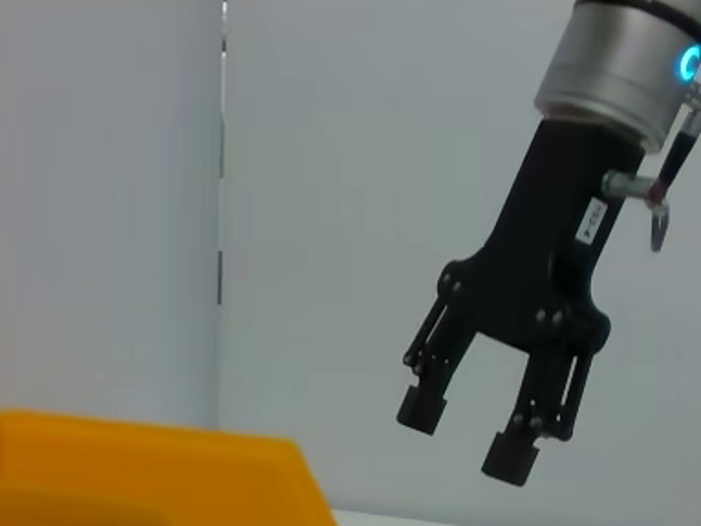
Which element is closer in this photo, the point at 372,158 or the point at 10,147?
the point at 10,147

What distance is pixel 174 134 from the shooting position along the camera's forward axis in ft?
2.735

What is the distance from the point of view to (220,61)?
2.961 feet

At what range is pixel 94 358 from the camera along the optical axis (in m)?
0.731

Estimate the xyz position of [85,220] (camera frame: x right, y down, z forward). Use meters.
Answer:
(-0.171, -0.027, 0.715)

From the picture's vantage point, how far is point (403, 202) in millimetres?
867

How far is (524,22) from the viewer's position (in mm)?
832

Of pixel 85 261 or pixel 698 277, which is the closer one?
pixel 85 261

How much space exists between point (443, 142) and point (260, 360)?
9.08 inches

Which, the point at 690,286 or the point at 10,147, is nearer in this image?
the point at 10,147

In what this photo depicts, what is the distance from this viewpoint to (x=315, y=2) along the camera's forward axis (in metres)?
0.878

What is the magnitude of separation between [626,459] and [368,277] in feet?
0.777

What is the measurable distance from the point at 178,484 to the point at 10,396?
0.425ft

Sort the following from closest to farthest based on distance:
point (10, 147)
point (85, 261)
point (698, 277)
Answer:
point (10, 147), point (85, 261), point (698, 277)

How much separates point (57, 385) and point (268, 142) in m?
0.295

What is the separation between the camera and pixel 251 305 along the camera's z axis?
2.987 feet

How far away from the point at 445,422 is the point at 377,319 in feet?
0.316

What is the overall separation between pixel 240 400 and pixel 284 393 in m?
0.040

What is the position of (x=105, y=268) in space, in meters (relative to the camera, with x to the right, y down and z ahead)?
(-0.165, 0.004, 0.743)

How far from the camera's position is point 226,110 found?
90.6cm

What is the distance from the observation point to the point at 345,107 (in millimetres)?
876

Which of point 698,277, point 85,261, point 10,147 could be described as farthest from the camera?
point 698,277

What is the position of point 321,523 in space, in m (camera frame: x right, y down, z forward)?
(-0.015, 0.132, 0.558)
